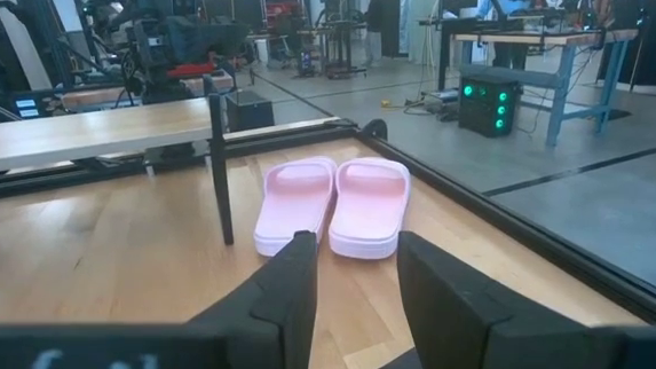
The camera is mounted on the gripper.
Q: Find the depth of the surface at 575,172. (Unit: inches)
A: Approx. 97.9 in
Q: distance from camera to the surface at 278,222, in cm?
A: Approx. 45.5 cm
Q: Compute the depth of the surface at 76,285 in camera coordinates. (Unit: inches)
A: Approx. 15.7 in
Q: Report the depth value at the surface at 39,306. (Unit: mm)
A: Approx. 371 mm
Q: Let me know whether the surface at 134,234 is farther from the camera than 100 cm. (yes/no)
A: No
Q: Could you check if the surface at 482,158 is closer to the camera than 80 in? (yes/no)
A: No
